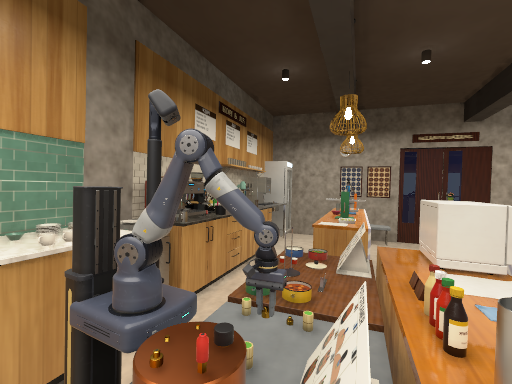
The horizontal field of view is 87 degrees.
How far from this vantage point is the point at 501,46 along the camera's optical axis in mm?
3705

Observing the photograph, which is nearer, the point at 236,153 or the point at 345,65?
the point at 345,65

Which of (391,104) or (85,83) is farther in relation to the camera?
(391,104)

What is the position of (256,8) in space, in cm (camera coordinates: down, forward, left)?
(-208.5, 304.8, -0.6)

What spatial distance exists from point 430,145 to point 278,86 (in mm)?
3882

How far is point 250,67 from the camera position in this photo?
456.2cm

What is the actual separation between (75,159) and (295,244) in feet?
15.301

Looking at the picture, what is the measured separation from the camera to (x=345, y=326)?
2.069 ft

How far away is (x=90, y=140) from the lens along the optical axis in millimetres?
2499

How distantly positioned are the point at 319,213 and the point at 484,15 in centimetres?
497.4

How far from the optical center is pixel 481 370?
1.959 ft

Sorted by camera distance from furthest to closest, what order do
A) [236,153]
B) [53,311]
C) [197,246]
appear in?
1. [236,153]
2. [197,246]
3. [53,311]

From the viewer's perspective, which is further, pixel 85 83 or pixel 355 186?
pixel 355 186

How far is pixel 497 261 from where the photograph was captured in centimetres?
125.9

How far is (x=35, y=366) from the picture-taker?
4.951 ft

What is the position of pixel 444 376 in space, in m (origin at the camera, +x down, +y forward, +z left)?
(0.395, 0.575, -0.404)

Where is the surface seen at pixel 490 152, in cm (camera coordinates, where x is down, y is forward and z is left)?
(-86.6, 587.9, -514.0)

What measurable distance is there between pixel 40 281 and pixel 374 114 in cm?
709.7

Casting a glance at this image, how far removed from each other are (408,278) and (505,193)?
6.575 metres

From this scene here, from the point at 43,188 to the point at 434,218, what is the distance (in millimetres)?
2731

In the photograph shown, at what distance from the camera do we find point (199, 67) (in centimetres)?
412.6

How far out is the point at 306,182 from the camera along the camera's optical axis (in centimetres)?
732.9

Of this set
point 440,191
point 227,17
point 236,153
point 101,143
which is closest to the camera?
point 101,143
